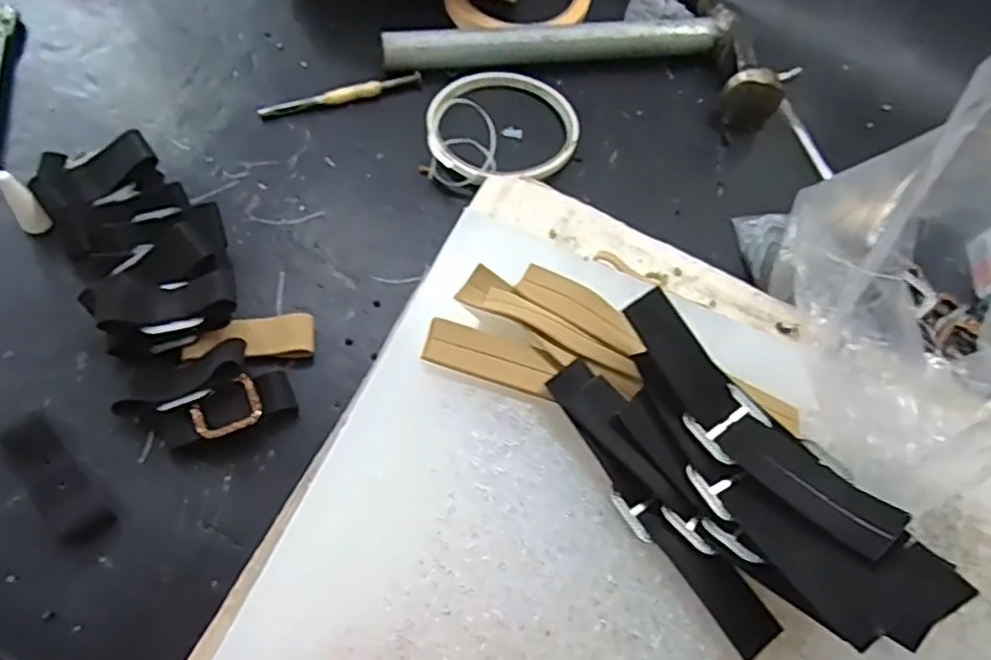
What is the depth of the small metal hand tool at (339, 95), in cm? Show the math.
Edge pixels: (256, 113), (421, 78)
True span parallel to the image plane: about 9.6 cm
Span in the image = sqrt((421 - 256)^2 + (113 - 78)^2) = 169 px
Focal length: about 670 px
Depth = focal length * true span / span in the image = 670 * 9.6 / 169 = 38.1 cm
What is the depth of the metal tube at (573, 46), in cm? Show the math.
Edge pixels: (382, 51), (721, 36)
True span parallel to the image plane: about 20.5 cm
Span in the image = sqrt((721 - 382)^2 + (51 - 36)^2) = 339 px
Depth = focal length * true span / span in the image = 670 * 20.5 / 339 = 40.5 cm
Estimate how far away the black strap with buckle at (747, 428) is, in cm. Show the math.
Edge pixels: (623, 310), (890, 551)
True span parallel to the image plane: about 13.6 cm
Span in the image = sqrt((890 - 623)^2 + (551 - 310)^2) = 360 px
Depth = focal length * true span / span in the image = 670 * 13.6 / 360 = 25.3 cm
